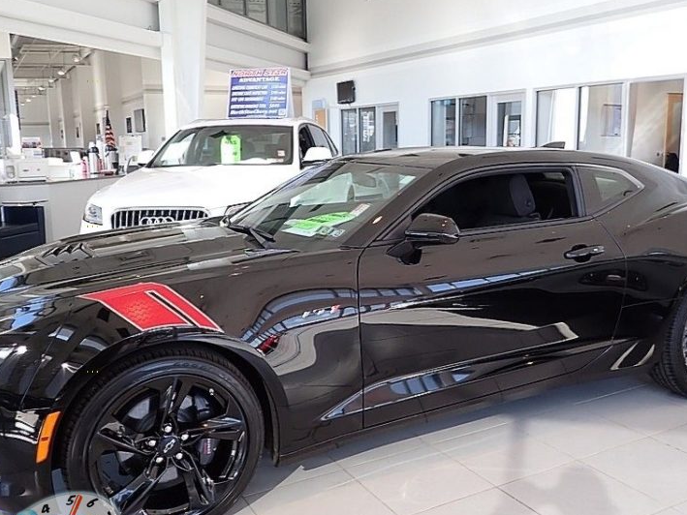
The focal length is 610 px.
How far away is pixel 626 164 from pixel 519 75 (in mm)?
7860

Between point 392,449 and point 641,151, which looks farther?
point 641,151

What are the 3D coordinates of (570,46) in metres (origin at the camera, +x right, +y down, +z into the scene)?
(3.50, -3.26, 9.16)

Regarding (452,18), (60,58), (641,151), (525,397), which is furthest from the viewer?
(60,58)

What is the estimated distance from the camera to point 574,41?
909 cm

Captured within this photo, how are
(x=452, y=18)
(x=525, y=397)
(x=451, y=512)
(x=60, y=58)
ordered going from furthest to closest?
(x=60, y=58) → (x=452, y=18) → (x=525, y=397) → (x=451, y=512)

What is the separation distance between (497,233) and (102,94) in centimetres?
2070

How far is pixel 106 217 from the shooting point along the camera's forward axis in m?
4.39

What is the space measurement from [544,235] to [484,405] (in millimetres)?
752

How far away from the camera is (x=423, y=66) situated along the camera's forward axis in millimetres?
12400

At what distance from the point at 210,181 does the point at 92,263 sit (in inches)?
98.7

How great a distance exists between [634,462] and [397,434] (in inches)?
38.6

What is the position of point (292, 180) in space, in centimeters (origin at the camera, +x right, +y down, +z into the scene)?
(-26, -40, 312)

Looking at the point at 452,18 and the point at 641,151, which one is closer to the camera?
the point at 641,151

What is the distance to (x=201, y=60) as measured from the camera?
10.1 metres

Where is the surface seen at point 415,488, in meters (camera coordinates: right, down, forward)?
(0.27, 0.87, 2.32)

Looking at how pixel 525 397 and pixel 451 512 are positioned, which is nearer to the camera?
pixel 451 512

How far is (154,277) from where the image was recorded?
2046mm

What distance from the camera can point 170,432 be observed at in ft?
6.50

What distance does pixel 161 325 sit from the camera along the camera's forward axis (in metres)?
1.89

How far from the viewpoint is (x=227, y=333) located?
196cm

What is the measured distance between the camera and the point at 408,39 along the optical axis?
1269cm

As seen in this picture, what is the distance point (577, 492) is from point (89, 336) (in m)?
1.81
